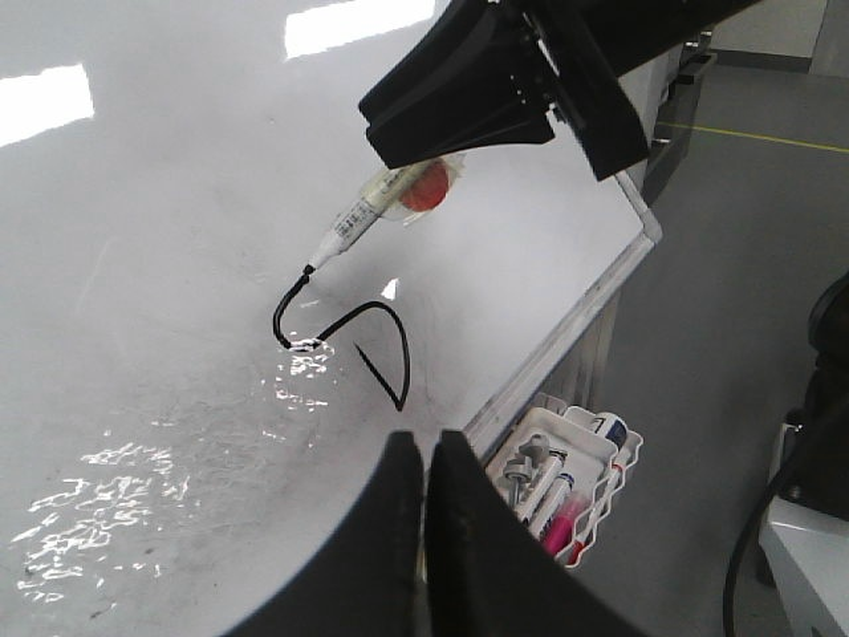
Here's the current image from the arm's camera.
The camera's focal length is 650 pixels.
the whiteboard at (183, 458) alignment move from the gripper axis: left 9.6cm and down 8.5cm
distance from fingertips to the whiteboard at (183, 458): 18.2cm
